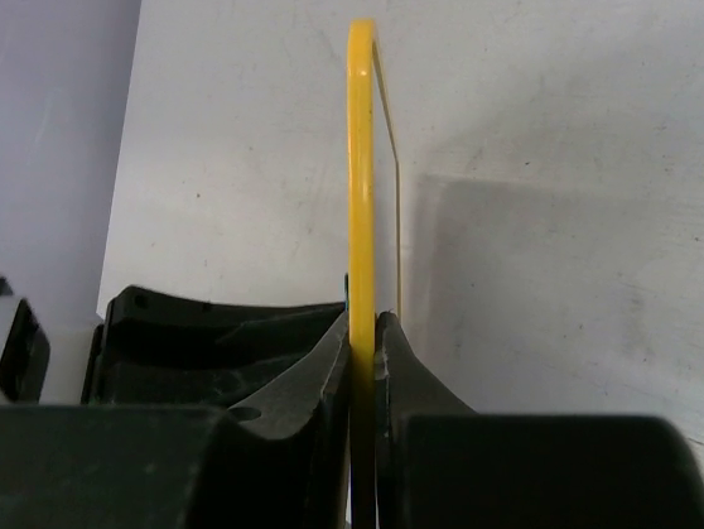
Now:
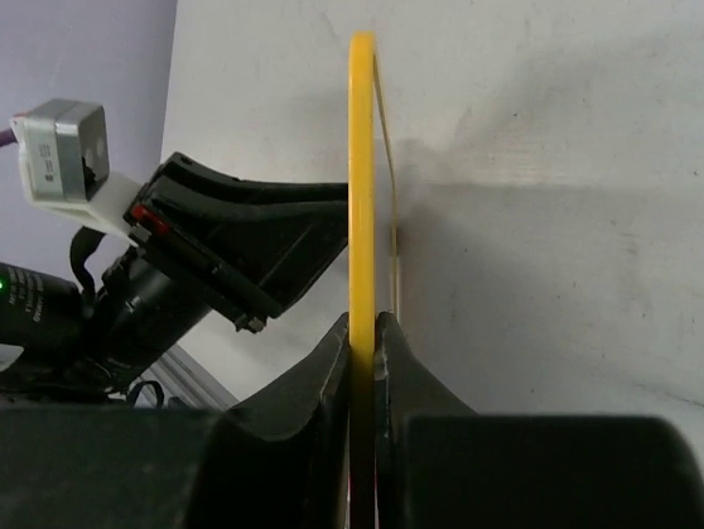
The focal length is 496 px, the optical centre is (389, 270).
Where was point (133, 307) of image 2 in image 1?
moved
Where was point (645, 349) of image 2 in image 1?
[645, 388]
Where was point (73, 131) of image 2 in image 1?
moved
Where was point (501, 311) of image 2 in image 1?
[507, 344]
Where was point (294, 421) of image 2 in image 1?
on the gripper
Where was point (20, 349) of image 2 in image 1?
moved
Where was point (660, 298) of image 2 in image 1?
[661, 345]
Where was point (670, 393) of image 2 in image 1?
hidden
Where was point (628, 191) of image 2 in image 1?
[635, 246]
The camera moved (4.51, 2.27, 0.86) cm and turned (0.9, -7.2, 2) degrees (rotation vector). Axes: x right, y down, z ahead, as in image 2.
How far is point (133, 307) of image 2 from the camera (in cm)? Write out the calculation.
Match in image 1: it moved, so can't triangulate
Depth ≈ 28.7 cm
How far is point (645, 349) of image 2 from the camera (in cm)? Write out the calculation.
Match in image 1: (645, 388)
Lens distortion: small
Corrected for the turn = (645, 388) rotated by (-0.9, 7.2, -2) degrees = (736, 395)
Parallax in x = 736 - 645 = 91 px
Pixels from centre = 736 - 389 = 347 px
Depth = (focal length × move right - pixels from centre × move ahead) / parallax = (496 × 4.51 - 347 × 0.86) / 91 = (2236.96 - 298.42) / 91 = 1938.54 / 91 = 21.3 cm
